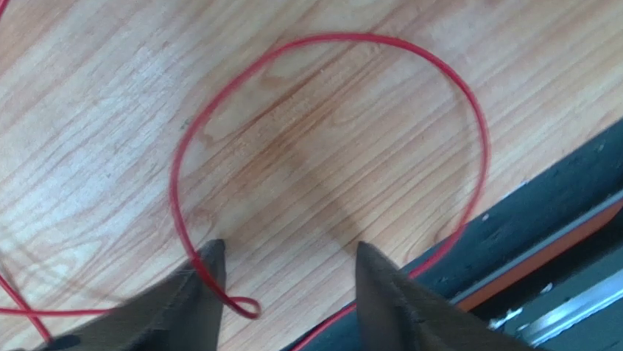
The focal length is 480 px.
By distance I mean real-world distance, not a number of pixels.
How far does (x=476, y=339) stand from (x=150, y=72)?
0.332 ft

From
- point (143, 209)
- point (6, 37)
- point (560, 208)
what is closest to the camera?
point (6, 37)

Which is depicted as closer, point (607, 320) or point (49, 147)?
point (49, 147)

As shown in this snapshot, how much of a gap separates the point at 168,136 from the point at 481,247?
0.361 feet

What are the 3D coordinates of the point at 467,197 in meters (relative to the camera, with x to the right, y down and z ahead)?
(0.048, 0.007, 0.149)

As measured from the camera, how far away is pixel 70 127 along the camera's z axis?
132 millimetres

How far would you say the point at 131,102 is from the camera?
0.427 feet

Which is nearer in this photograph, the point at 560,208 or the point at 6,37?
the point at 6,37

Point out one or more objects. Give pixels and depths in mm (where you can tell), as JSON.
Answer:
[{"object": "red cable", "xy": [334, 36]}, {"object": "black rail", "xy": [590, 186], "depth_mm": 163}]

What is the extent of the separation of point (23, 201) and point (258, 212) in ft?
0.232

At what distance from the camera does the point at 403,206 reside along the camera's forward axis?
0.149 metres

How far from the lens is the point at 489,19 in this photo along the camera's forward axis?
5.04 inches

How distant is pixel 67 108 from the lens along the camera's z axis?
12.9 cm

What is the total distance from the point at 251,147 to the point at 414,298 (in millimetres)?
64

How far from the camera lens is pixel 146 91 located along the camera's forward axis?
0.424ft

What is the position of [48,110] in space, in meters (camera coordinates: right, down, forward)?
(-0.073, -0.018, 0.129)

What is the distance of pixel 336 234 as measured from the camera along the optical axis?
151mm

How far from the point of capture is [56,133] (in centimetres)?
13.2
